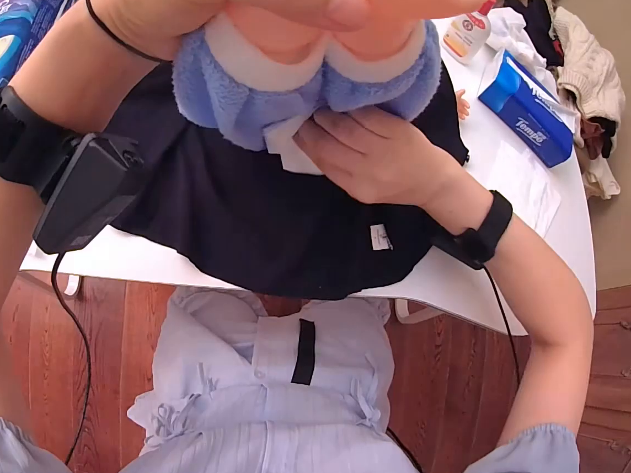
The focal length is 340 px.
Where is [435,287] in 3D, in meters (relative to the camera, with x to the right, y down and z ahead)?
(0.133, 0.053, 0.352)

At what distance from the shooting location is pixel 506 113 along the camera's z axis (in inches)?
16.49

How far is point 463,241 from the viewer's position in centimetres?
28.5

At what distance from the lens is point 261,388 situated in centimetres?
34.8

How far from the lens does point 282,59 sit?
0.386ft

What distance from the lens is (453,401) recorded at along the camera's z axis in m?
1.118

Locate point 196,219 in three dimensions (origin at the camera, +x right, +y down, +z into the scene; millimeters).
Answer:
(-111, -16, 302)

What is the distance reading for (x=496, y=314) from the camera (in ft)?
1.216

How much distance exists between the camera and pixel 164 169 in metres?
0.312

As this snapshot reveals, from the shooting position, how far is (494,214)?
10.20 inches

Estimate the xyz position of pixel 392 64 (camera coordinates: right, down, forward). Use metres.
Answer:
(0.038, -0.076, 0.135)

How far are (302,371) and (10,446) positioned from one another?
0.340 m

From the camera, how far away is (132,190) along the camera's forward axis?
0.128 meters

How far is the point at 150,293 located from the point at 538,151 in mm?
1080

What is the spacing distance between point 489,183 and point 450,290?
0.151 metres
